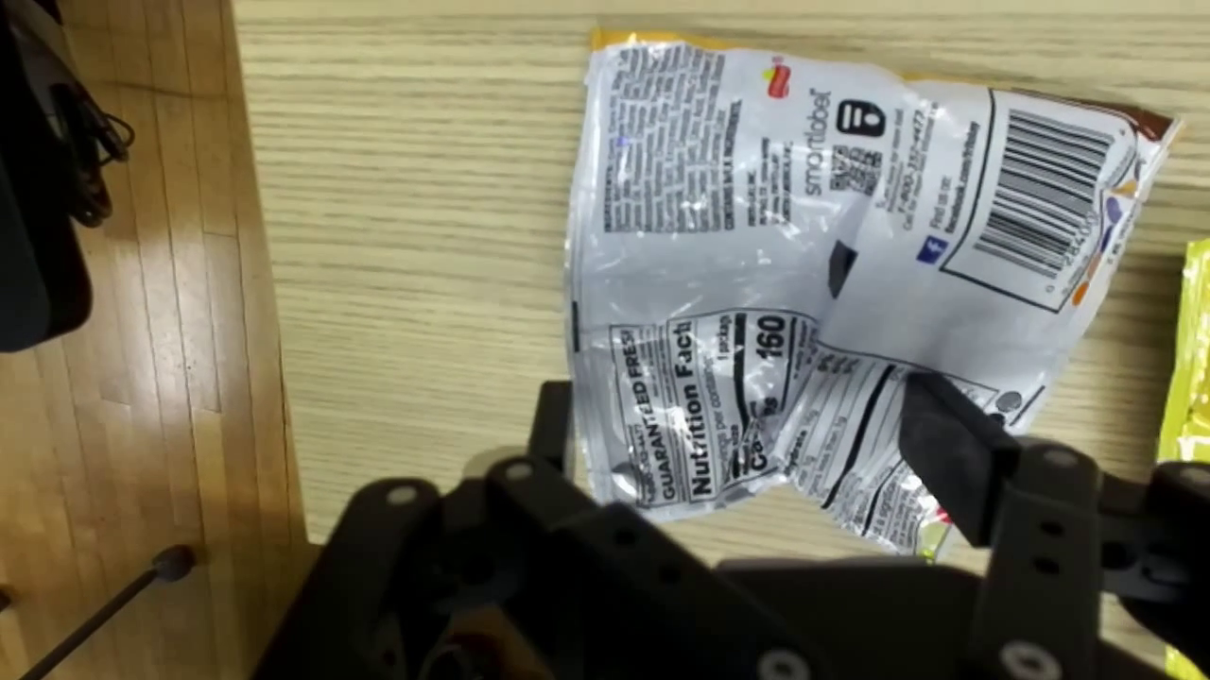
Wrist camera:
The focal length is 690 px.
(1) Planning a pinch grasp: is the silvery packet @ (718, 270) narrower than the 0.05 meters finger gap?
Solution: nope
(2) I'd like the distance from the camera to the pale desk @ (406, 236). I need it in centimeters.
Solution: around 19.7 centimeters
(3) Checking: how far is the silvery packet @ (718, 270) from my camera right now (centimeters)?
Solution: around 15.9 centimeters
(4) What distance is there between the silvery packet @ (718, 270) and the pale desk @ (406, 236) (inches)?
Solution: around 3.6 inches
